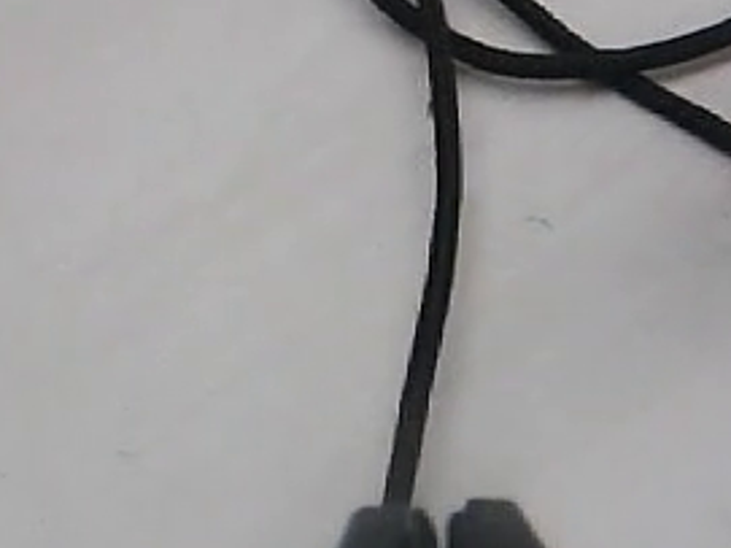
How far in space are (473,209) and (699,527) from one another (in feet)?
0.313

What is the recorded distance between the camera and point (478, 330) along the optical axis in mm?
319

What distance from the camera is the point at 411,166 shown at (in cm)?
33.9

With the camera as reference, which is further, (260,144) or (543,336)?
(260,144)

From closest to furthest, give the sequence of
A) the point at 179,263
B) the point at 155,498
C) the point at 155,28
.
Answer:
the point at 155,498, the point at 179,263, the point at 155,28

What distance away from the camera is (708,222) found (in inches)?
12.75

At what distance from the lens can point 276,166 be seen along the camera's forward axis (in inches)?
13.52

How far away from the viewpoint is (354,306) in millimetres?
325

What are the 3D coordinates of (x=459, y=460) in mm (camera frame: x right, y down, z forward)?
(22, 43, 306)

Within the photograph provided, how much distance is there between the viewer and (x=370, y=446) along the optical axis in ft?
1.019

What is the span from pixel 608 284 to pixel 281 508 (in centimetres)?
9.5

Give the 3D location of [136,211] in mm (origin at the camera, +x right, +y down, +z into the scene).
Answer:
(-58, -16, 342)

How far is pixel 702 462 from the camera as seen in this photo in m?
0.300

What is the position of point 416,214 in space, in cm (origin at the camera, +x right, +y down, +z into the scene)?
(1.3, -1.5, 33.3)

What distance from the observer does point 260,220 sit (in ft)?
1.107

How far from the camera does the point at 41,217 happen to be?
344mm

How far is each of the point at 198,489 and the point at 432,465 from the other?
2.17 inches

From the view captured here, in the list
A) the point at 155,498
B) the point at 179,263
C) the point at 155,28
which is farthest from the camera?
the point at 155,28

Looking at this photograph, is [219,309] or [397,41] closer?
[219,309]

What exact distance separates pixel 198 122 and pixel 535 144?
88 millimetres

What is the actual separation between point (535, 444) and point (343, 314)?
57 millimetres

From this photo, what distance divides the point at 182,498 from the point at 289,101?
0.354ft

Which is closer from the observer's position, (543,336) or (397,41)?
(543,336)
